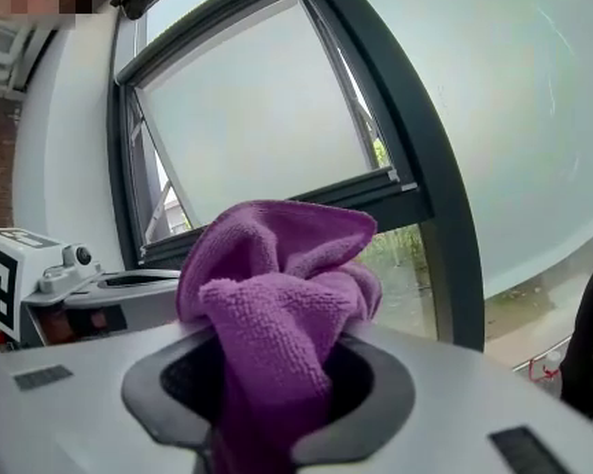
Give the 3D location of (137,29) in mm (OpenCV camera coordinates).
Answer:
(-853, -1110, 589)

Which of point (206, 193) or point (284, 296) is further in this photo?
point (206, 193)

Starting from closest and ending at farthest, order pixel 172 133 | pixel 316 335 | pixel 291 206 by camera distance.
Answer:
pixel 316 335
pixel 291 206
pixel 172 133

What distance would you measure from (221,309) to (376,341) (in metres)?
0.06

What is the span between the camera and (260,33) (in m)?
0.53

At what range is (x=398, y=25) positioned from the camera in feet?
1.22

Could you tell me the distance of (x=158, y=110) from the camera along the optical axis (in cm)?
67.6

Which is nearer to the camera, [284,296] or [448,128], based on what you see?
[284,296]

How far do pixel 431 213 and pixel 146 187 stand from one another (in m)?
0.88

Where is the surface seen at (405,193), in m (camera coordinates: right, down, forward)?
(0.221, -0.082, 0.391)

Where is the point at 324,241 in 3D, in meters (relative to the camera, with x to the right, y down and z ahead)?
(0.014, 0.002, 0.107)

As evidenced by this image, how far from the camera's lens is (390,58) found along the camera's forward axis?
33.2 centimetres

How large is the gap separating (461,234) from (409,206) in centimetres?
11.5

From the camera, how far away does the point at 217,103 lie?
2.025 feet

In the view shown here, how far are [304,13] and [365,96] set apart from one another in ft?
1.62

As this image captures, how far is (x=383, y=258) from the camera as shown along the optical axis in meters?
0.53

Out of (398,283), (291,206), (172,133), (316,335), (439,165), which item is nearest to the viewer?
(316,335)

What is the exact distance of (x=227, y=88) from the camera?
598mm

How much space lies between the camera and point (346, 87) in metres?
0.53

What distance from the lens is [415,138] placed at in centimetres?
35.3

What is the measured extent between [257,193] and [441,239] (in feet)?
1.70

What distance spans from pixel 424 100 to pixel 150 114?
38.00 inches

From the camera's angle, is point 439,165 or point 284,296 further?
point 439,165
